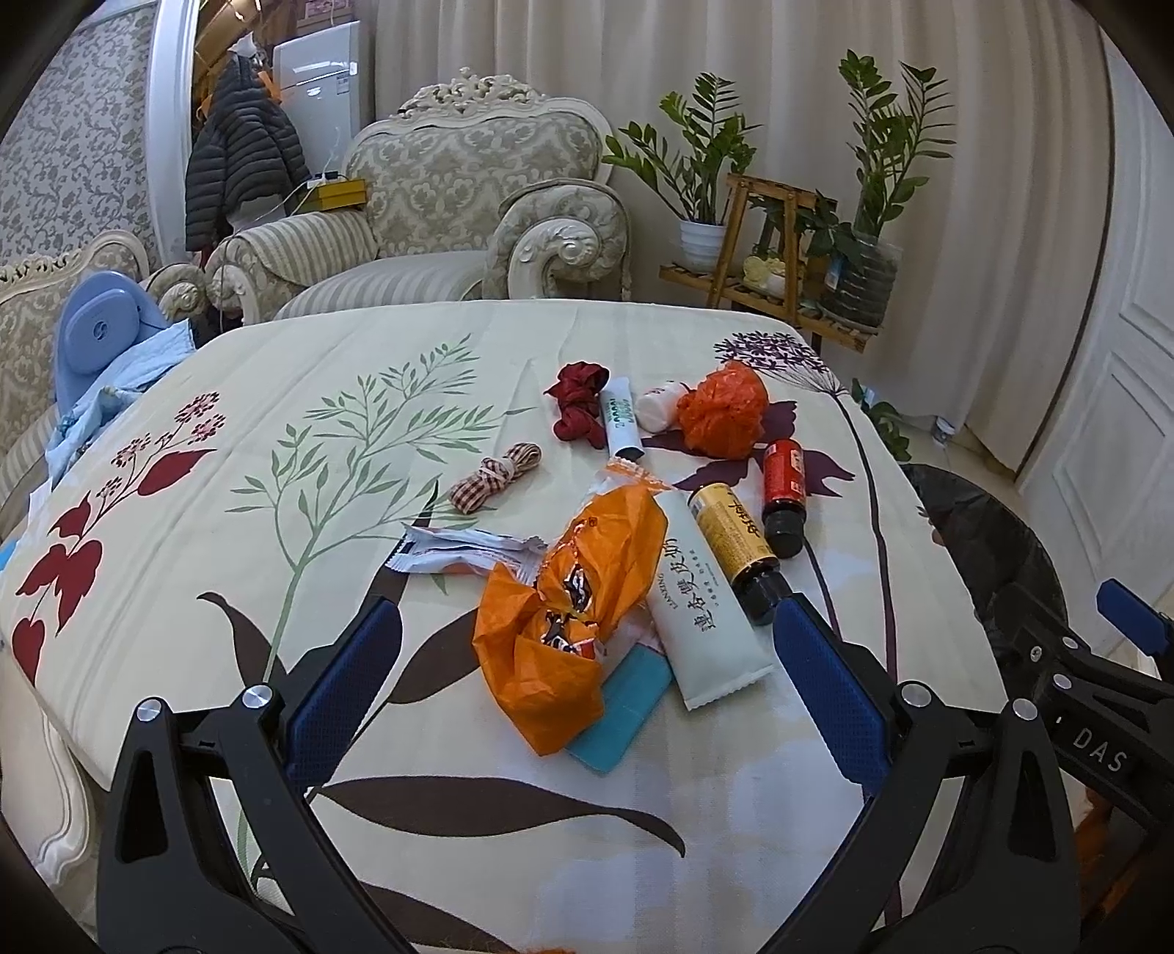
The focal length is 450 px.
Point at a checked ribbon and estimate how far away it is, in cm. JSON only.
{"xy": [496, 478], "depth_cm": 23.1}
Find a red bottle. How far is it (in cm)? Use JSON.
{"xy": [784, 485], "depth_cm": 21.3}
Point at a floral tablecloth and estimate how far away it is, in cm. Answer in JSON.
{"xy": [257, 456], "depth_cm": 25.8}
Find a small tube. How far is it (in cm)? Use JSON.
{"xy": [622, 426], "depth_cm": 26.4}
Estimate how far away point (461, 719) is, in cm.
14.3
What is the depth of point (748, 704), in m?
0.15
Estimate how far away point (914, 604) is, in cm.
17.3
